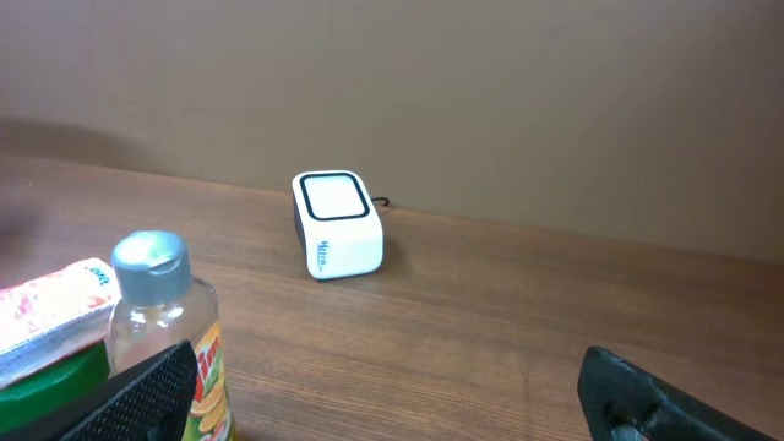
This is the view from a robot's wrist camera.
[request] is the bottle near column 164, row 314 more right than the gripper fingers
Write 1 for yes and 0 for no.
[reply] 0
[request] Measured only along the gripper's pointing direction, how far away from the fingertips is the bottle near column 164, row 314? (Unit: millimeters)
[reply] Approximately 77 mm.
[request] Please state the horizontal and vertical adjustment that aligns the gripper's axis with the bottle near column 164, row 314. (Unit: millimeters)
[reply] Left by 105 mm, down by 46 mm.
